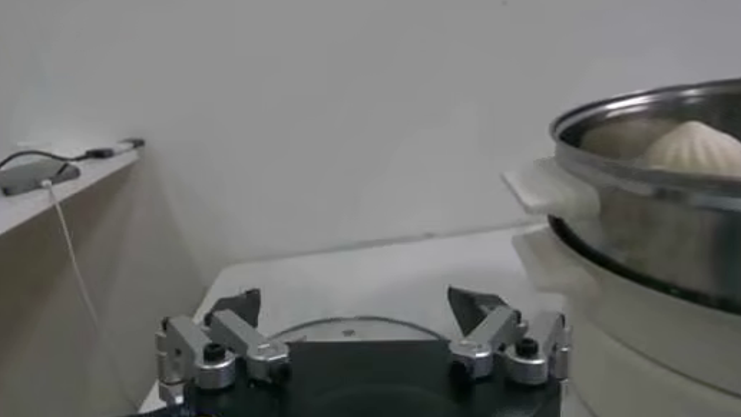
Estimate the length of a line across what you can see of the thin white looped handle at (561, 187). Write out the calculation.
Physical size ~ 6.7 cm
Edges: (505, 181), (596, 192)
Size in pixels = sqrt((596 - 505)**2 + (192 - 181)**2) = 92 px
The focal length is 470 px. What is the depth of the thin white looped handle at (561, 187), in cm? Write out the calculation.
Depth = focal length * physical size / size in pixels = 470 * 6.7 / 92 = 34.2 cm
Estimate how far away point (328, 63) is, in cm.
67.0
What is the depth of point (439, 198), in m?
0.718
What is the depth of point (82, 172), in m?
0.596
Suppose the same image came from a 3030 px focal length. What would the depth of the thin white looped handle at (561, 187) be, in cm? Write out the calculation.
Depth = focal length * physical size / size in pixels = 3030 * 6.7 / 92 = 220.7 cm
